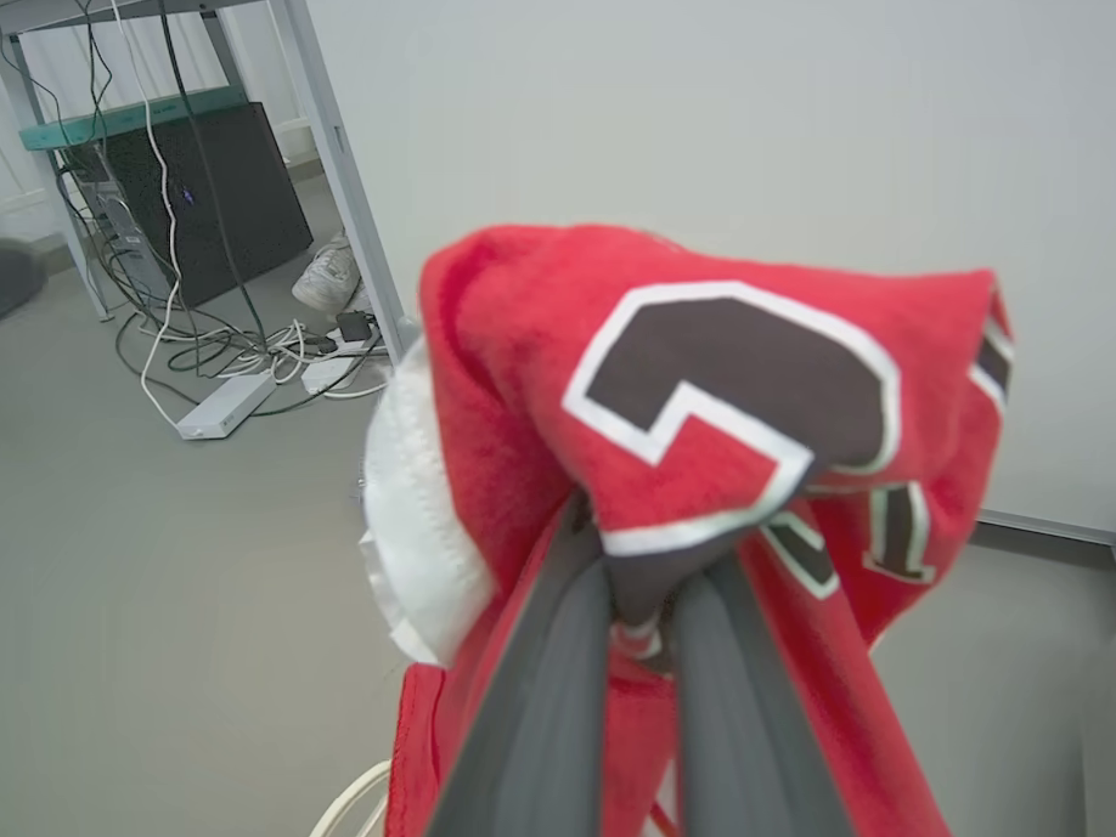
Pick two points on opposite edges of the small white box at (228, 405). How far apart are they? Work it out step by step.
Actual size: about 19.1 cm
Edge pixels: (191, 439), (264, 373)
Size in pixels = sqrt((264 - 191)^2 + (439 - 373)^2) = 98 px
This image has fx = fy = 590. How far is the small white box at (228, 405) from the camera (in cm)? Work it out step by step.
Distance from the camera = focal length * actual size / size in pixels = 590 * 19.1 / 98 = 115.0 cm
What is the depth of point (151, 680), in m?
0.671
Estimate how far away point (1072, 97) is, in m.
0.439
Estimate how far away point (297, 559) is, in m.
0.811
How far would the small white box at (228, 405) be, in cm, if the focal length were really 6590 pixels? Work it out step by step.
Distance from the camera = focal length * actual size / size in pixels = 6590 * 19.1 / 98 = 1284.4 cm
